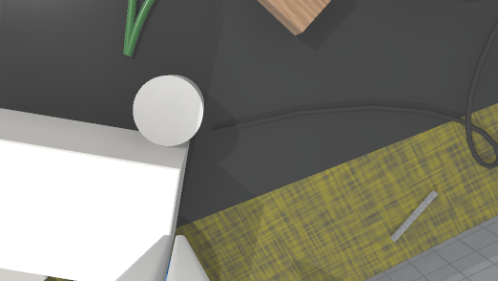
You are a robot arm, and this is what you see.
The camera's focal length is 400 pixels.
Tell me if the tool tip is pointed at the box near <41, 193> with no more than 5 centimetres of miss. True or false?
False
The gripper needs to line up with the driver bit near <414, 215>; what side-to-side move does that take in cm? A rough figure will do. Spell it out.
Right by fifteen centimetres
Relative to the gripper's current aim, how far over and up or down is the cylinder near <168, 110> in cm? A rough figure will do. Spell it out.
Left by one centimetre; up by five centimetres
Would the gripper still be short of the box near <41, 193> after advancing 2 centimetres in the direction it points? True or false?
True
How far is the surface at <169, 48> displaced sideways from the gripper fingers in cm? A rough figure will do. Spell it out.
Left by one centimetre
